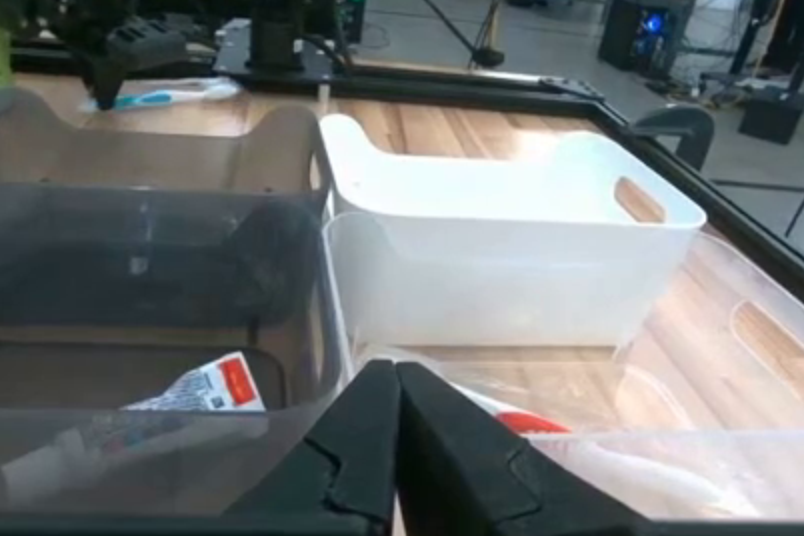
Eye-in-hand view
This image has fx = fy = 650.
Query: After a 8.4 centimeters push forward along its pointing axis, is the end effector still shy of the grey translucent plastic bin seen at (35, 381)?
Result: yes
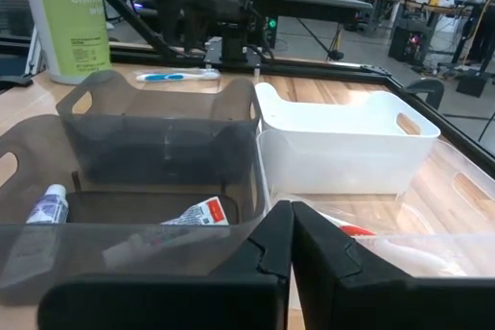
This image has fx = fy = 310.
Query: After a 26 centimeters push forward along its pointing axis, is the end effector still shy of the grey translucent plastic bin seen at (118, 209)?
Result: no
